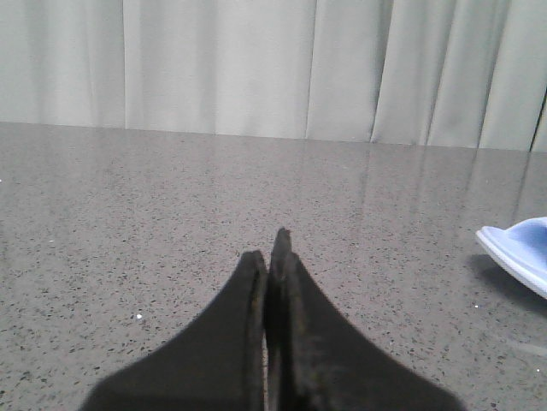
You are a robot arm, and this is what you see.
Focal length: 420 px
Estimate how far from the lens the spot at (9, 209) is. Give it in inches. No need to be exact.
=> ~16 in
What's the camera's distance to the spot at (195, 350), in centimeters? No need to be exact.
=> ~7 cm
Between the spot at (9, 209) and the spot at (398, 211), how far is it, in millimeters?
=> ~385 mm
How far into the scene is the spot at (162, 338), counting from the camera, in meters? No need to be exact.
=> ~0.24 m
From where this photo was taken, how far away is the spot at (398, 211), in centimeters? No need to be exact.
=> ~45 cm
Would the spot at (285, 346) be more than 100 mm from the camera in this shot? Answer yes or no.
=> no
